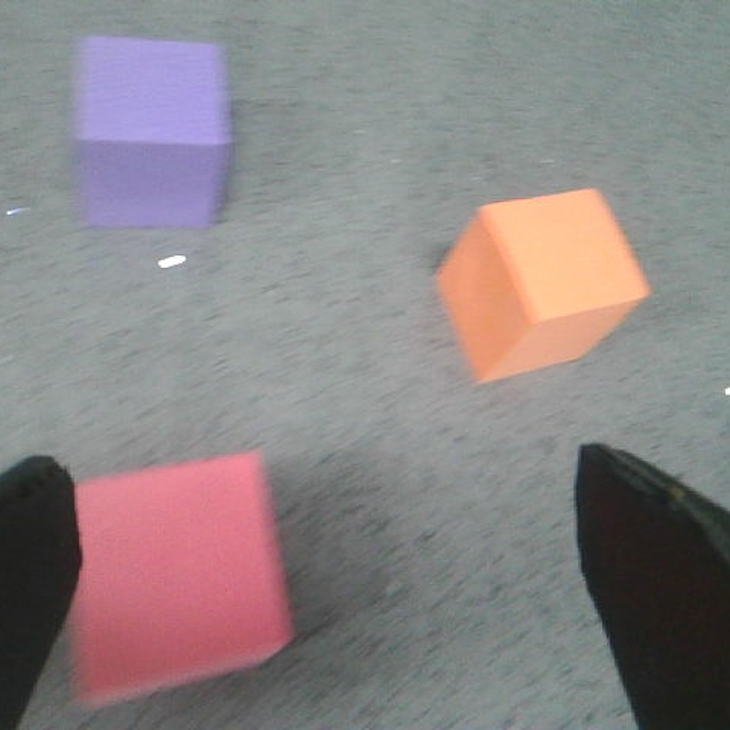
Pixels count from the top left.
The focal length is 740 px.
how wide would u say the purple cube near (151,133) is
Options: 3.2cm | 6.3cm

6.3cm

how wide would u say the orange cube near (540,277) is
Options: 8.5cm | 4.5cm

8.5cm

How far does the orange cube near (540,277) sit from the purple cube near (151,133)?
Options: 17.5cm | 33.2cm

17.5cm

Which is closer to the camera if you compare the red-pink cube near (181,599) and the orange cube near (540,277)?
Options: the orange cube | the red-pink cube

the red-pink cube

Give me the range from the camera to the purple cube near (151,133).
Options: 235.8cm | 31.1cm | 61.1cm | 120.1cm

31.1cm

